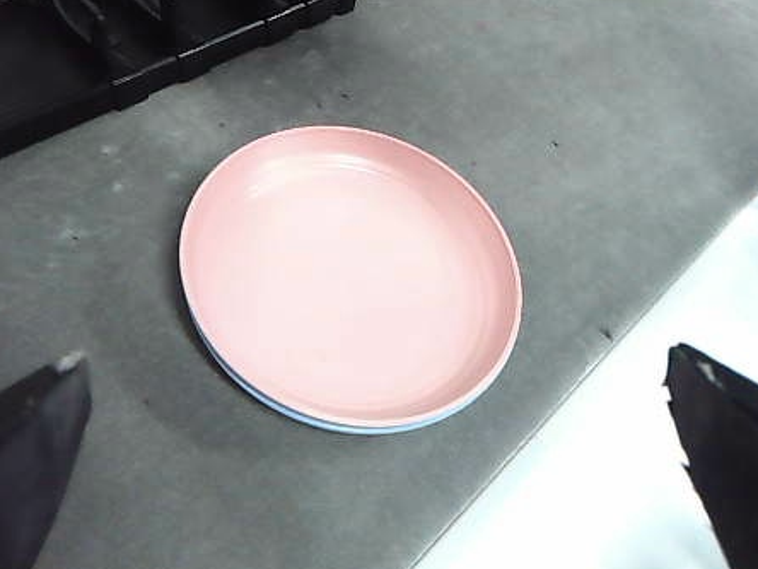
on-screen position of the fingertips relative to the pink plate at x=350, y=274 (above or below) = Below.
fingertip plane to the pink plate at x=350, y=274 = 32.2 cm.
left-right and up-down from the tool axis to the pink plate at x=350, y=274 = 1.9 cm to the left and 14.7 cm down.
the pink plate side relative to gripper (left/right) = Left.
